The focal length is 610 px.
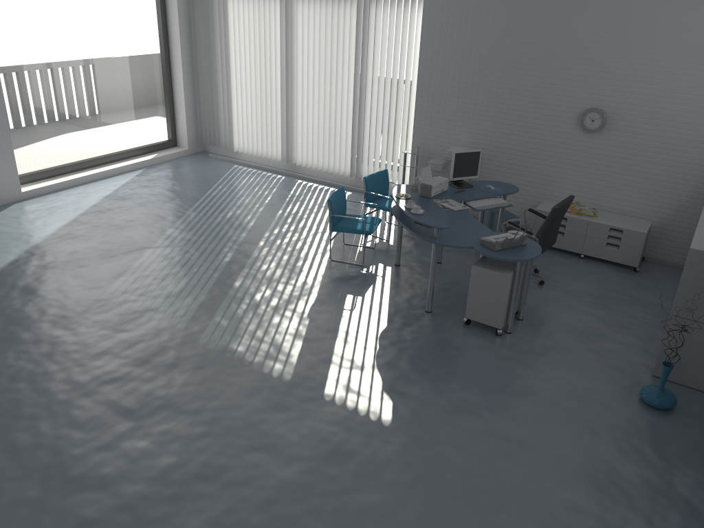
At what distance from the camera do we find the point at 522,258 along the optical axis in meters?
5.18

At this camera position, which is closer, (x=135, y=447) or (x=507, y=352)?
(x=135, y=447)

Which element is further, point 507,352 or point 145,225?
point 145,225

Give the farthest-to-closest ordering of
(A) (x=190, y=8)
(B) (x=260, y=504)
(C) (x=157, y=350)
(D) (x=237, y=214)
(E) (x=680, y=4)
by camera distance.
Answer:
(A) (x=190, y=8)
(D) (x=237, y=214)
(E) (x=680, y=4)
(C) (x=157, y=350)
(B) (x=260, y=504)

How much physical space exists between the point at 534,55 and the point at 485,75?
24.8 inches

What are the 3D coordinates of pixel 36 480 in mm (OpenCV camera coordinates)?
(-1931, 1326, 3727)

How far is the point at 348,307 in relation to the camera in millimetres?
5848

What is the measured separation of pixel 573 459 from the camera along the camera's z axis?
4.08 m

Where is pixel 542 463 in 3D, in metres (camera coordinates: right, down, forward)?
(1.26, 1.32, 4.04)

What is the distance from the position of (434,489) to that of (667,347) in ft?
6.86

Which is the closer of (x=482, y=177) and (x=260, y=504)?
(x=260, y=504)

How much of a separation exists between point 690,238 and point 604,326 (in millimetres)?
2042

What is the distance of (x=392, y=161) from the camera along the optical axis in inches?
339

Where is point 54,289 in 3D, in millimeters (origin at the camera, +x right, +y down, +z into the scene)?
(-2897, 251, 5940)

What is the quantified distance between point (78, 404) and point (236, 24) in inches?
269

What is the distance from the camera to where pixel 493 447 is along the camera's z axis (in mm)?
4159

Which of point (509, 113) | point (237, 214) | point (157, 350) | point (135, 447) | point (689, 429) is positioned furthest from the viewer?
point (237, 214)

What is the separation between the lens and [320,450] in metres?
4.06

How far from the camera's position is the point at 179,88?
33.1 ft

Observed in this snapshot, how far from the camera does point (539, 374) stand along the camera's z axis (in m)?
4.96

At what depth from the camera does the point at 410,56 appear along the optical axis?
803cm

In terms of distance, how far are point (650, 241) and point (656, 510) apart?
4146 millimetres

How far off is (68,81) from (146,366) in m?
5.64
